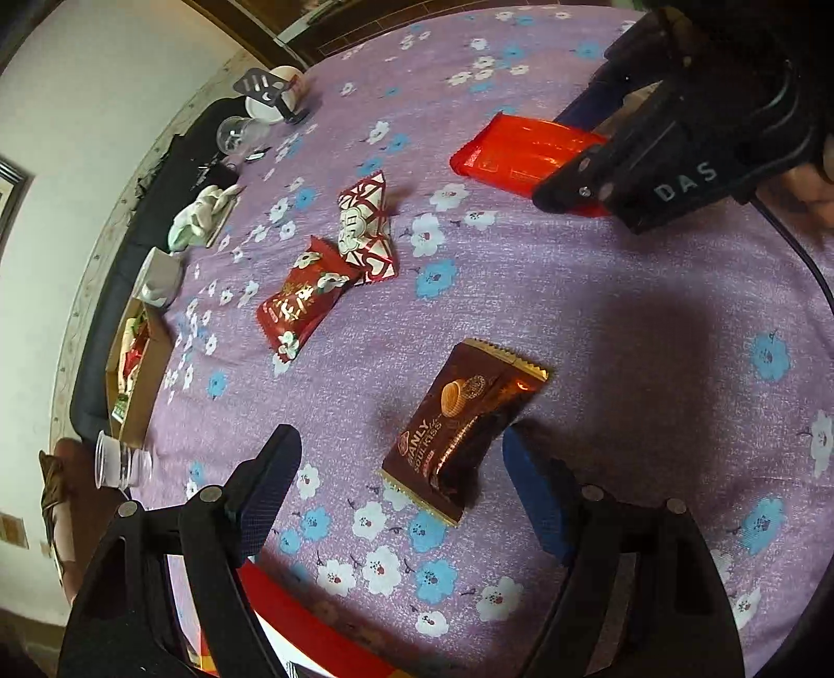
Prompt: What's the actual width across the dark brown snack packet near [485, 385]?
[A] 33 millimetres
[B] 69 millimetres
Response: A

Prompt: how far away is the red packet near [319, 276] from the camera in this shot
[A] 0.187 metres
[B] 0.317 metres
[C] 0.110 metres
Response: A

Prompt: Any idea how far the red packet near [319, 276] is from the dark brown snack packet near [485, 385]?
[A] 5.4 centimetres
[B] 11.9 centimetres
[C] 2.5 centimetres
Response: B

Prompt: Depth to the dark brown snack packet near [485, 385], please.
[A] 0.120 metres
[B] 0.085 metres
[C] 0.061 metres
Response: A

